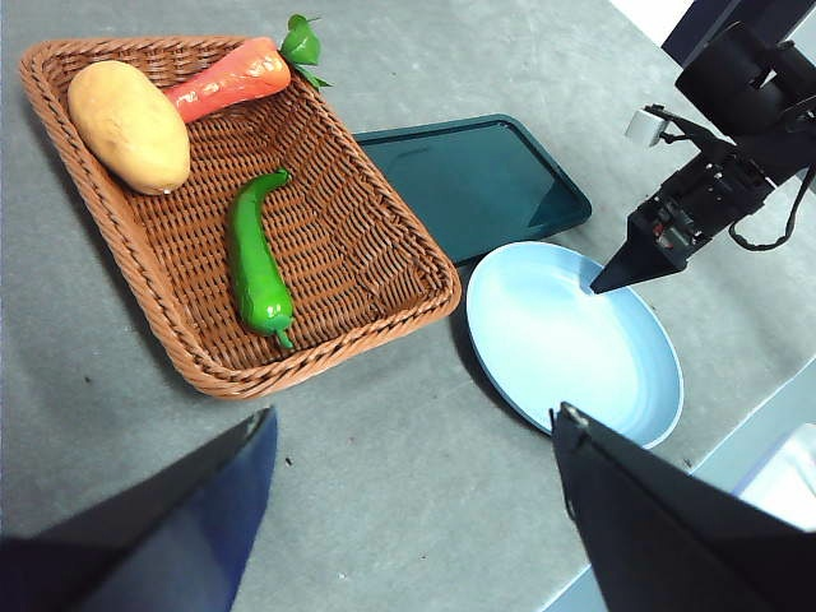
planar end effector move to the carrot - Left by 0.142 meters; up by 0.079 meters
left or right from the gripper to the pepper - Left
the wicker basket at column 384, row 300 distance (gripper tips) - 0.291 meters
camera depth of the carrot - 0.435 meters
the potato left-right relation to gripper - Left
